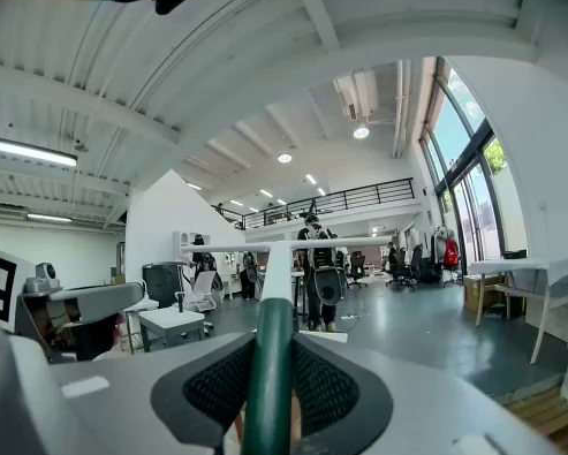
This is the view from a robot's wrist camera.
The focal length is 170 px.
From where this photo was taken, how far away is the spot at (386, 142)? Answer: Roughly 18.6 ft from the viewpoint.
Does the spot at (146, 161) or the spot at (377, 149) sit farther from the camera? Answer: The spot at (377, 149) is farther.
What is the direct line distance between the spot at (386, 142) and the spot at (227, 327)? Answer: Looks like 24.3 ft.
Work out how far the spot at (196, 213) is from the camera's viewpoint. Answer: The spot at (196, 213) sits about 14.3 ft away.
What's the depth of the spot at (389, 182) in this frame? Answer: Maybe 18.4 ft.
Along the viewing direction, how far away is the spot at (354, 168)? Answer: 20.8 ft, roughly.
